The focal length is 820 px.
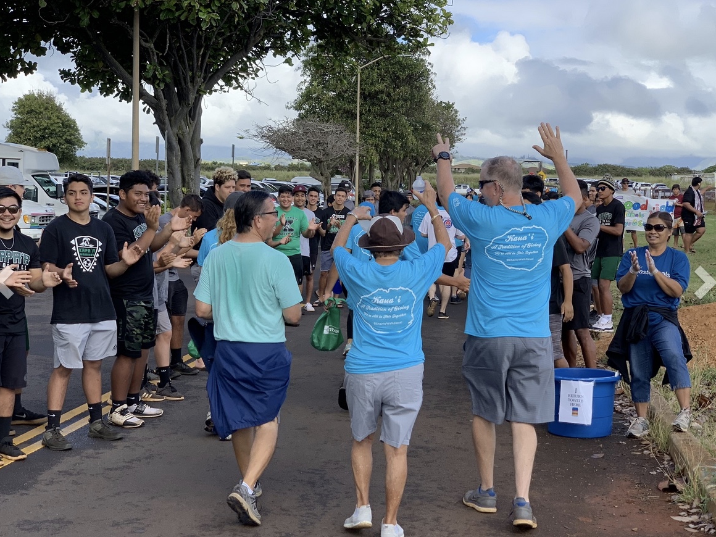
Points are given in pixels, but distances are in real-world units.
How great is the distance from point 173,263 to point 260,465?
2521 millimetres

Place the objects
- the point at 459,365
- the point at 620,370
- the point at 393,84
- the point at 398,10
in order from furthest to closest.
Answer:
1. the point at 393,84
2. the point at 398,10
3. the point at 459,365
4. the point at 620,370

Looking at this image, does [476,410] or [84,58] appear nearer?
[476,410]

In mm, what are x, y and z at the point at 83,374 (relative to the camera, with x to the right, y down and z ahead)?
(-2170, 837, 6473)

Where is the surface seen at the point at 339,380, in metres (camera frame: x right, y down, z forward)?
(-0.20, 1.21, 8.88)

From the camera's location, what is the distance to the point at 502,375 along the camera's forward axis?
507 cm

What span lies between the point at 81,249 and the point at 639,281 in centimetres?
444

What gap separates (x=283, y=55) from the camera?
20675 mm

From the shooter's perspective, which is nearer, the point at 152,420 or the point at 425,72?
the point at 152,420

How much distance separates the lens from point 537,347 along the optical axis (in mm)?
5066

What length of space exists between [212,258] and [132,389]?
8.61 ft

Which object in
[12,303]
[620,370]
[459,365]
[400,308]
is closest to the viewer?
[400,308]

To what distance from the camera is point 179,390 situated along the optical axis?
821 cm

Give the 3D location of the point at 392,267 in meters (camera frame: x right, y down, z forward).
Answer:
(0.19, -0.01, 4.68)

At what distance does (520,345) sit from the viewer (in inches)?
198

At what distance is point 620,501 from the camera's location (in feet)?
17.9

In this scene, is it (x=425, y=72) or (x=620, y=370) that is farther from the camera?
(x=425, y=72)

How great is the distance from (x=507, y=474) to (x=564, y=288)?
2.15 metres

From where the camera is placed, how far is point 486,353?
5100 millimetres

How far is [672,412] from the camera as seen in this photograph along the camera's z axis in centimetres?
710

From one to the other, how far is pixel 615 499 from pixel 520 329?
1.44 metres

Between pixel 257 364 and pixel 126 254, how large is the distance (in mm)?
2072

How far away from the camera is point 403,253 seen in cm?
493
